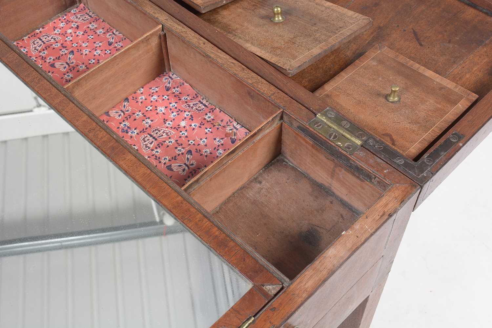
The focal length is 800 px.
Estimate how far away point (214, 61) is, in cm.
74.5
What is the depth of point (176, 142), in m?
0.764
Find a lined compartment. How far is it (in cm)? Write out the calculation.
Position in the image: (174, 106)
Edge pixels: (87, 72), (257, 137)
Size in pixels = sqrt((257 - 87)^2 + (137 - 72)^2) = 182 px
True size: about 17.7 cm
Distance from the camera = focal length * true size / size in pixels = 800 * 17.7 / 182 = 77.8 cm
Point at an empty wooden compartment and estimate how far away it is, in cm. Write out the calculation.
Position in the image: (286, 198)
Edge pixels: (192, 190), (370, 205)
Size in pixels = sqrt((370 - 192)^2 + (205 - 190)^2) = 179 px
True size: about 16.3 cm
Distance from the camera = focal length * true size / size in pixels = 800 * 16.3 / 179 = 72.8 cm
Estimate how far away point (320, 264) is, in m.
0.614
